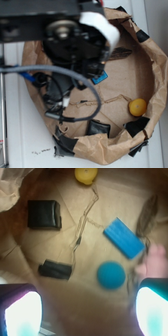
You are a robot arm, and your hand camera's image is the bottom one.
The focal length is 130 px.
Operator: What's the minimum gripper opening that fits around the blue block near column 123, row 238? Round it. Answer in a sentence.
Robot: A grasp on the blue block near column 123, row 238 requires a jaw opening of about 3 centimetres.
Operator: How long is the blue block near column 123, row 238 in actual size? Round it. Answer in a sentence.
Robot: The length of the blue block near column 123, row 238 is about 6 centimetres.
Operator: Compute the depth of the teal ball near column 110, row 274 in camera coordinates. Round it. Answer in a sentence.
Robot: The distance between the lens and the teal ball near column 110, row 274 is 18 centimetres.
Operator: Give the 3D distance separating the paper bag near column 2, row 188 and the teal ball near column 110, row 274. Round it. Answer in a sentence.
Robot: The real-world distance between the paper bag near column 2, row 188 and the teal ball near column 110, row 274 is approximately 17 centimetres.
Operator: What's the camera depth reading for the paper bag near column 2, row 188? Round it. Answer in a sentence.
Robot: The paper bag near column 2, row 188 lies at roughly 11 centimetres from the camera.
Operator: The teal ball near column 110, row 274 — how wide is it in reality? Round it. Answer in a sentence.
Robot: The real-world width of the teal ball near column 110, row 274 is close to 4 centimetres.
